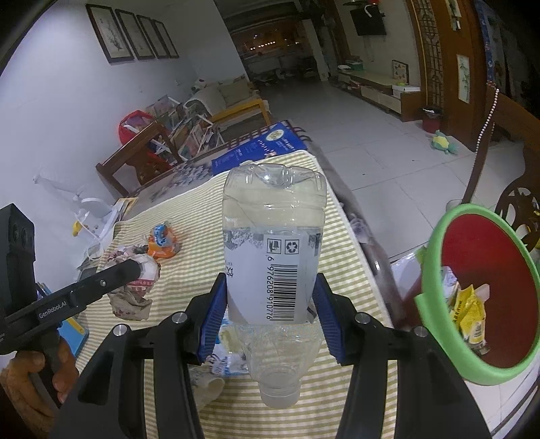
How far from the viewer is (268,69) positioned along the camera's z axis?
172.60 inches

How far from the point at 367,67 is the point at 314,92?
118.9cm

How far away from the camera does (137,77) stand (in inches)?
43.13

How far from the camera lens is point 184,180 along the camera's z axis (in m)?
0.617

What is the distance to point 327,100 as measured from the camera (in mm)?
2751

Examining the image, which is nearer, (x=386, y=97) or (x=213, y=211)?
(x=213, y=211)

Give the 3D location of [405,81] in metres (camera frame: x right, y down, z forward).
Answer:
(1.706, -1.833, 1.699)

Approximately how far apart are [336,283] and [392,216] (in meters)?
1.107

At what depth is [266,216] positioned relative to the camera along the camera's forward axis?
93 millimetres

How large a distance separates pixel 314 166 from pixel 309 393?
407mm

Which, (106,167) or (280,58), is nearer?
(106,167)

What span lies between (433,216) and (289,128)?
1.088 meters

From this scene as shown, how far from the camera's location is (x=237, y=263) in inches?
3.90

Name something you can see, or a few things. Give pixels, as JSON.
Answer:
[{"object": "clear plastic bottle", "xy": [273, 256]}, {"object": "white appliance", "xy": [90, 216]}]

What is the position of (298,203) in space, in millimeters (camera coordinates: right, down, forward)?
(13, -11, 94)

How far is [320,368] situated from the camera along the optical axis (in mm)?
191

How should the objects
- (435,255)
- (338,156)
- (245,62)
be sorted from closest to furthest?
(435,255)
(338,156)
(245,62)

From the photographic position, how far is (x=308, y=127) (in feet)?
7.403
